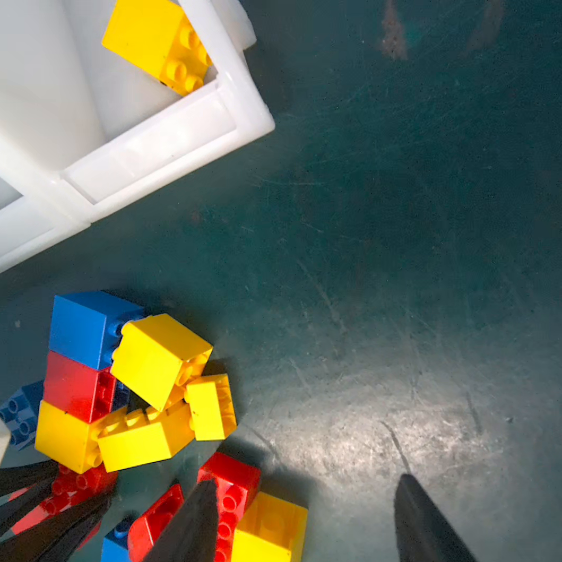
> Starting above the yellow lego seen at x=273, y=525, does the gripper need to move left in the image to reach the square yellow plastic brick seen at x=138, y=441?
yes
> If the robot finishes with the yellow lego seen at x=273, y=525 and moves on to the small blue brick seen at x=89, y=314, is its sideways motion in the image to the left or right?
left
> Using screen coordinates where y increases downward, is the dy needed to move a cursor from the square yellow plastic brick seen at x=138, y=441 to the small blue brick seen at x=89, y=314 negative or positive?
negative
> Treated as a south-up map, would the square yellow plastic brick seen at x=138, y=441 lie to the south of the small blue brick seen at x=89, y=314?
no
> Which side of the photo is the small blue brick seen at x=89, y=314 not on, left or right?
right
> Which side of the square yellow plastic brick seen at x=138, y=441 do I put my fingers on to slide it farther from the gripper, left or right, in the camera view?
right
